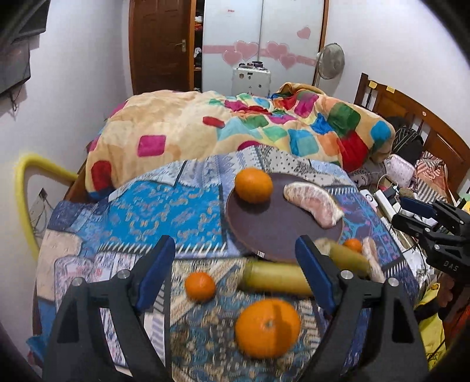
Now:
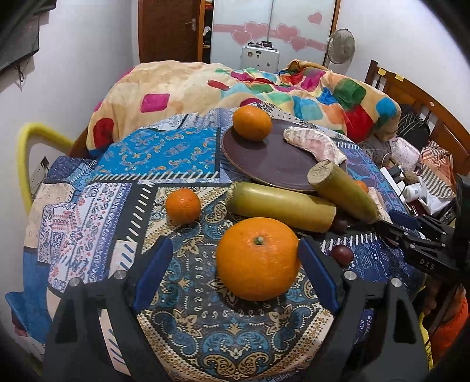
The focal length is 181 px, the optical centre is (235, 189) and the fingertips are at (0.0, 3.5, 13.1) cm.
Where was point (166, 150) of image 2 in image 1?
[173, 219]
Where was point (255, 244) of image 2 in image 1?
[266, 327]
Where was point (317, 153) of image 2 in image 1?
[316, 212]
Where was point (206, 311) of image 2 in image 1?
[229, 364]
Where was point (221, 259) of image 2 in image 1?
[239, 336]
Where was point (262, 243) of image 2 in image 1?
[271, 326]
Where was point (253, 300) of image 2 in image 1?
[264, 357]
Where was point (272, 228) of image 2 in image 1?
[279, 313]
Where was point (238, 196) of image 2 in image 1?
[248, 277]
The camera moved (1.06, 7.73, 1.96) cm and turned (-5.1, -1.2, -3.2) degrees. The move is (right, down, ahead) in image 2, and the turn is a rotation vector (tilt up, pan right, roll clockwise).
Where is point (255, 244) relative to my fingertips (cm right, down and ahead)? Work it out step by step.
In image 1: (266, 327)
Lens distortion: too large to triangulate
Estimated depth ≈ 11.7 cm
Right of the camera ≈ 1.4 cm
Down from the camera ≈ 3.7 cm
Offset = (right, down, depth) - fingertips = (1.4, 3.7, 11.7) - (0.0, 3.5, 13.1) = (1.4, 0.2, -1.4) cm
If I closed now, would that point be between the fingertips? yes
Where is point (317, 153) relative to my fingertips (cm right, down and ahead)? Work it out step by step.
In image 1: (316, 212)
Lens distortion: too large to triangulate
Estimated depth ≈ 25.8 cm
Right of the camera ≈ 12.8 cm
Down from the camera ≈ -5.7 cm
Offset = (right, down, depth) - fingertips = (12.8, -5.7, 25.8) - (0.0, 3.5, 13.1) = (12.8, -9.2, 12.7) cm
If I closed now, would that point be between the fingertips? no
